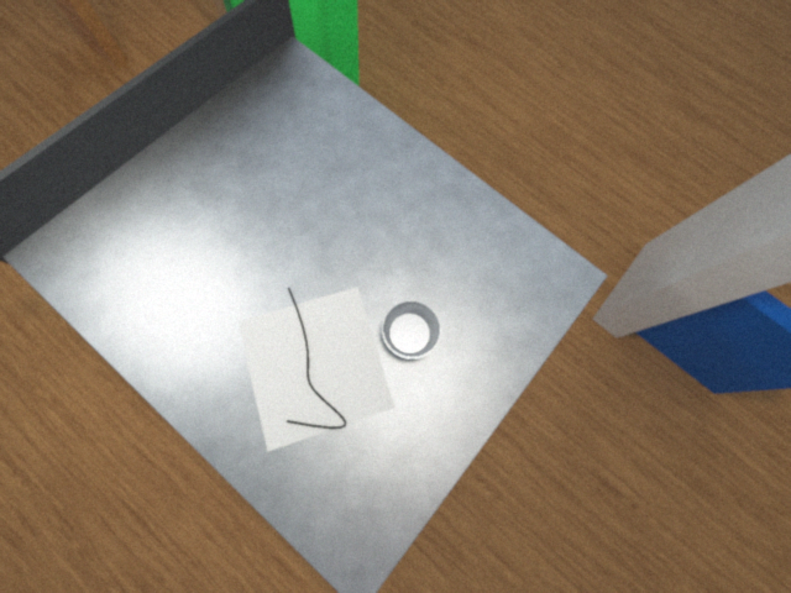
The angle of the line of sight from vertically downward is 17 deg.
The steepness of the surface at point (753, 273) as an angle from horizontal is 90 deg.
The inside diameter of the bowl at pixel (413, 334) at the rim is 0.13 m.
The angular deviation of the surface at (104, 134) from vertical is 0 deg.
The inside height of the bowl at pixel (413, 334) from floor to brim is 0.05 m.
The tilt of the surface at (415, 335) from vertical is 90 deg.
